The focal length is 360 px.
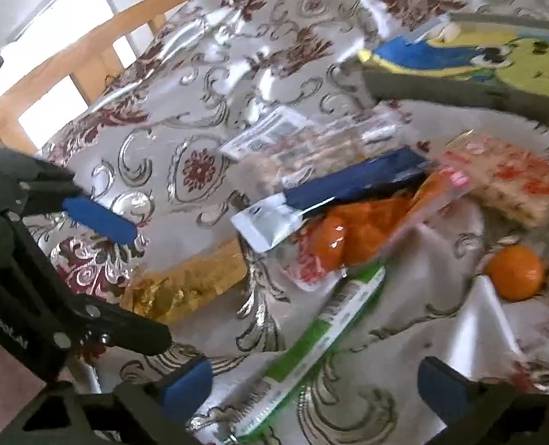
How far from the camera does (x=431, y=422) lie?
0.129 metres

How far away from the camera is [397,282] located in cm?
21.8

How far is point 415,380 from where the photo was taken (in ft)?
0.501

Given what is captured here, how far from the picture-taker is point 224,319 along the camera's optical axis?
219mm

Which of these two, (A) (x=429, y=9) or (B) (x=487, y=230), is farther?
(A) (x=429, y=9)

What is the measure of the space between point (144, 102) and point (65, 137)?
11.3cm

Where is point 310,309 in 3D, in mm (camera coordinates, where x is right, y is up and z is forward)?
(21, -52, 212)

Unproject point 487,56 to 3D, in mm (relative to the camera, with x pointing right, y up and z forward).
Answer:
(266, 229, 384)

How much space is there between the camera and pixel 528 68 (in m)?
0.332

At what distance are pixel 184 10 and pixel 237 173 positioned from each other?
0.653m

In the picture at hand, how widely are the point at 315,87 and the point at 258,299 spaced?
297 millimetres

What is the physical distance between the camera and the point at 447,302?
0.199 m

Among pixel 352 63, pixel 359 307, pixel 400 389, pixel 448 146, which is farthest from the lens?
pixel 352 63

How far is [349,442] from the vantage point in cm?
14.9

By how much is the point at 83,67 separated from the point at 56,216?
37.6 centimetres

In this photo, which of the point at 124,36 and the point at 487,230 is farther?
the point at 124,36

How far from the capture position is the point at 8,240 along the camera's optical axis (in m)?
0.125
